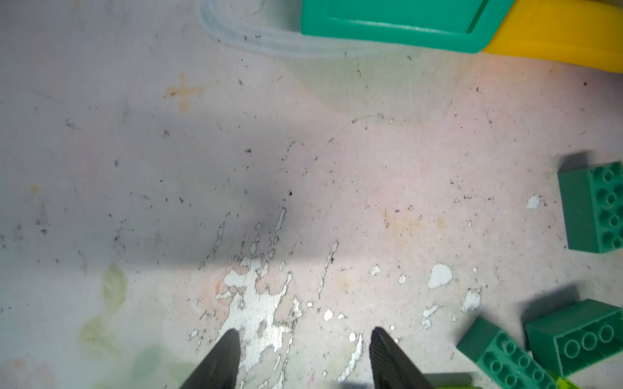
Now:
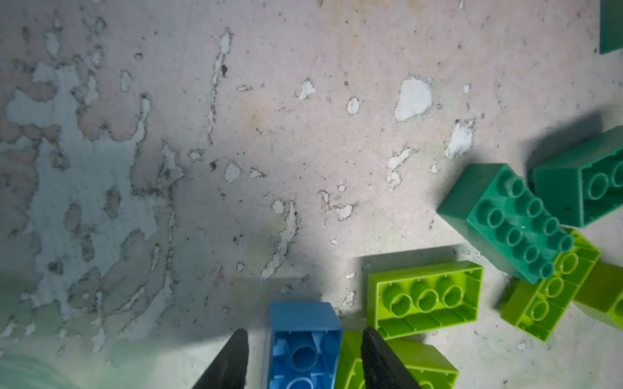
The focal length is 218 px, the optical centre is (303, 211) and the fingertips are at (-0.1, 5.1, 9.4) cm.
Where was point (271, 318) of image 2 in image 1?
out of view
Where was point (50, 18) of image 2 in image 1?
[255, 237]
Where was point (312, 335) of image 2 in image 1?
out of view
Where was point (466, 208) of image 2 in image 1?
[476, 354]
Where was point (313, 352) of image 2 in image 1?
out of view
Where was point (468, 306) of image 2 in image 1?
out of view
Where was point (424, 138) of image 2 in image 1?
[447, 299]
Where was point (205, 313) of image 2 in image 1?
out of view
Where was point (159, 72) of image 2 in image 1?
[299, 261]
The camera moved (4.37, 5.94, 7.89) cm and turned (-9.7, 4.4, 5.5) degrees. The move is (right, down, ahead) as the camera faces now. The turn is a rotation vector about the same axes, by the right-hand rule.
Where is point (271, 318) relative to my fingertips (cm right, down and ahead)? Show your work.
Same point in image 1: out of view, so can't triangulate
Depth ≈ 9.9 cm
Right of the camera ≈ -1.5 cm
Down from the camera ≈ 4.5 cm
Offset = (right, down, depth) - fingertips = (-1.5, 4.5, 9.9) - (-0.1, 5.1, 9.4) = (-1.4, -0.6, 0.5) cm
Between the fingers? maybe
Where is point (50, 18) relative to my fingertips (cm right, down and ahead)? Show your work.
Same point in image 1: (255, 237)
Lens distortion: small
With the camera's turn undone = (255, 237) rotated by (9.7, -4.4, -5.5) degrees = (239, 205)
Disparity in x = 239 - 50 = 189 px
Pixels from centre = 239 - 303 = -64 px
Depth = (focal length * move right - pixels from centre * move ahead) / disparity = (218 * 4.37 - (-64) * 7.89) / 189 = (952.66 - (-504.96)) / 189 = 1457.62 / 189 = 7.7 cm
Right of the camera ≈ -8.8 cm
Down from the camera ≈ -6.4 cm
Offset = (right, down, depth) - fingertips = (-8.8, -6.4, 7.7) - (-0.1, 5.1, 9.4) = (-8.7, -11.5, -1.7) cm
Between the fingers? no
